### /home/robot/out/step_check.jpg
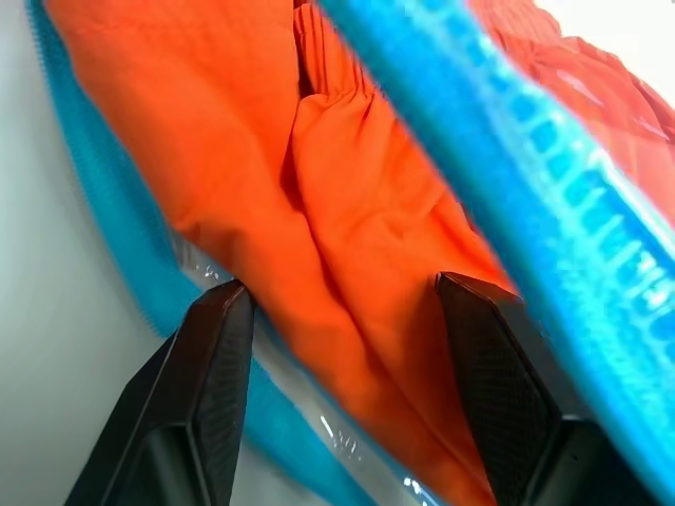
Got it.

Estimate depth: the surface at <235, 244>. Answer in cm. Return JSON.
{"value_cm": 8.7}

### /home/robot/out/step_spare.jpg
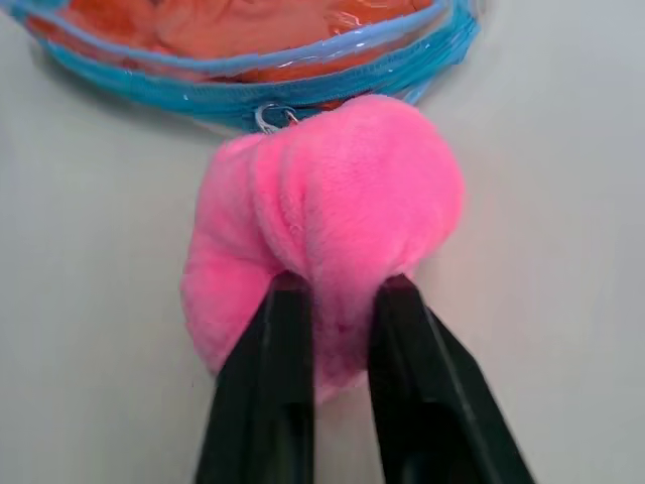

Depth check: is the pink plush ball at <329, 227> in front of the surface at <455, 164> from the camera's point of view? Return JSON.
{"value": true}

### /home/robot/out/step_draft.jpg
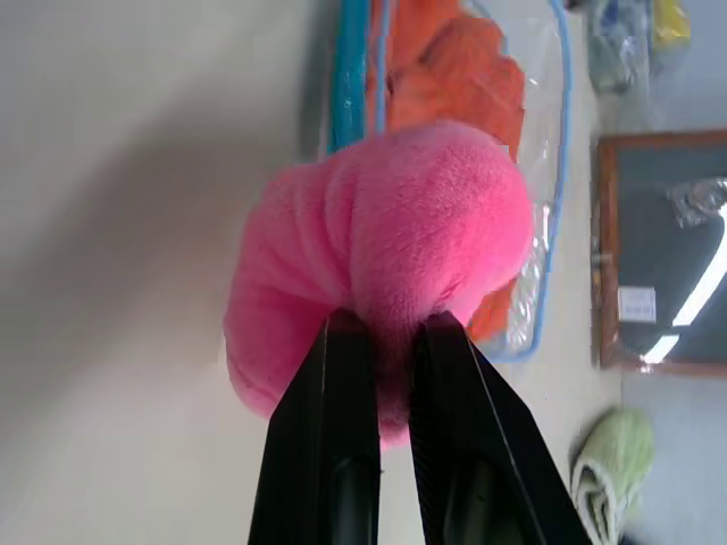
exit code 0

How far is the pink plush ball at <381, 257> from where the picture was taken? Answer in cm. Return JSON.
{"value_cm": 7.8}

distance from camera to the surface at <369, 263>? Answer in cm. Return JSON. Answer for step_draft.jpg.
{"value_cm": 7.9}

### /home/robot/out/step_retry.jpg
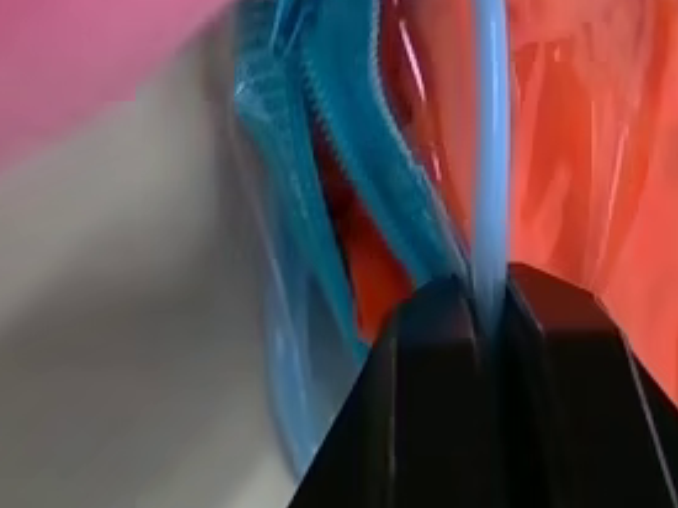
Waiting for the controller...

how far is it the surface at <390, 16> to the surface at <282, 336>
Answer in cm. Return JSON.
{"value_cm": 3.9}

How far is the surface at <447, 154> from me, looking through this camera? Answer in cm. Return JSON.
{"value_cm": 10.2}

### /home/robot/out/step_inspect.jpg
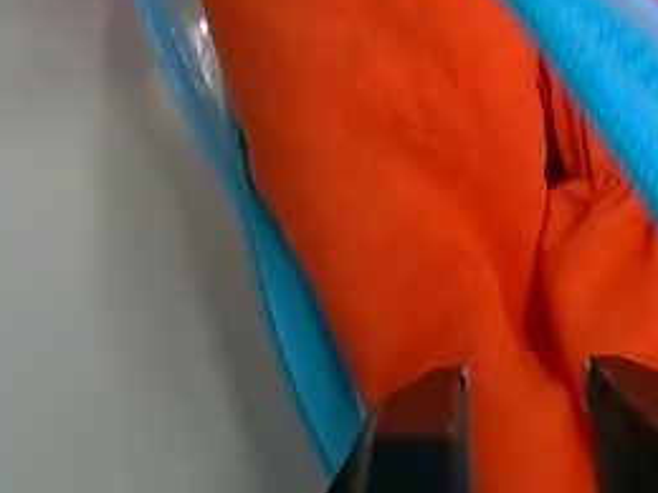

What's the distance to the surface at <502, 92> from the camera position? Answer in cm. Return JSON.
{"value_cm": 14.3}

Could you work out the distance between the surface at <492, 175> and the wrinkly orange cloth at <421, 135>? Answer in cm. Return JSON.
{"value_cm": 1.1}

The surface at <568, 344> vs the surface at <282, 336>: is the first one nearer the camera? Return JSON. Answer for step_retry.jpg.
{"value": true}

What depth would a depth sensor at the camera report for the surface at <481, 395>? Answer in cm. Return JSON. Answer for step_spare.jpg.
{"value_cm": 6.2}

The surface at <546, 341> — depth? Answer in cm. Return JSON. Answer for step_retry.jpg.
{"value_cm": 7.5}

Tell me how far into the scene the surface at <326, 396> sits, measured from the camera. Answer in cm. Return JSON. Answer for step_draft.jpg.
{"value_cm": 6.5}

